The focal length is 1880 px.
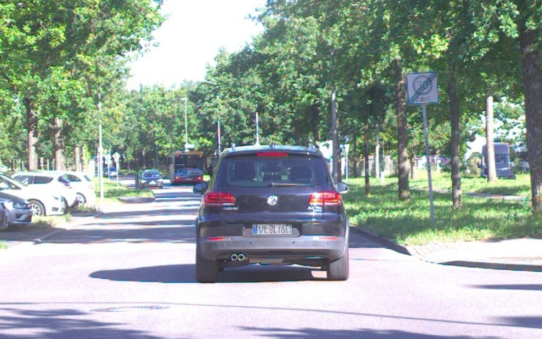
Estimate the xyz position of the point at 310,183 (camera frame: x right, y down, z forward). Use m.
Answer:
(0.46, 0.16, 21.56)

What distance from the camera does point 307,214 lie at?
849 inches

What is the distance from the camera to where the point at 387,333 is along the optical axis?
14902 mm

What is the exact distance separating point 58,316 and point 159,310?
3.16ft

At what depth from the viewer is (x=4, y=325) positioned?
16.6 metres

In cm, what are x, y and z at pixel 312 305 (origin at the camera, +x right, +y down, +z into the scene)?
(39, 129, 1793)

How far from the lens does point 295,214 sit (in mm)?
21574

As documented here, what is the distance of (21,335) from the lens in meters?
15.6

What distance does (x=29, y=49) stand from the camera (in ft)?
151

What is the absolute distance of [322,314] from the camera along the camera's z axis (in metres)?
16.7

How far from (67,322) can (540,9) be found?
16817 millimetres

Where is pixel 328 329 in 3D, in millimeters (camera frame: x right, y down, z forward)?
(470, 1307, 15377)

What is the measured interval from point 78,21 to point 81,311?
128ft

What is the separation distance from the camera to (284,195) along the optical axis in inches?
839

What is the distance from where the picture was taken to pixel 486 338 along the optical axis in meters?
14.4

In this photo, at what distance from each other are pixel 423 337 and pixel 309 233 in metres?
6.78
